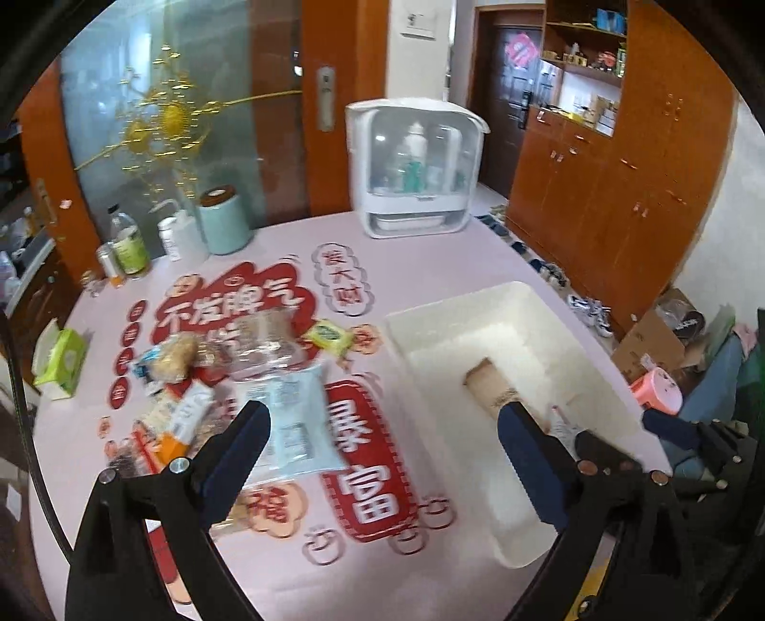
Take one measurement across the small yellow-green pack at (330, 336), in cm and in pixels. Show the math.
Actual size ≈ 6.5 cm
Edge pixels: (312, 326), (350, 348)
Size in the image = √((350 - 312)² + (348 - 326)²) = 44 px
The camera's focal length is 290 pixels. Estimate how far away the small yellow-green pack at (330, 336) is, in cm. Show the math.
Distance = focal length · actual size / size in the image = 290 · 6.5 / 44 = 42.8 cm
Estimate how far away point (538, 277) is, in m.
0.55
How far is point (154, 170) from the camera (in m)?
0.46
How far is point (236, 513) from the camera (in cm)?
25.1
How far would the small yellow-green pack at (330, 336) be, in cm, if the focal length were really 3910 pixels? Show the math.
Distance = focal length · actual size / size in the image = 3910 · 6.5 / 44 = 577.6 cm
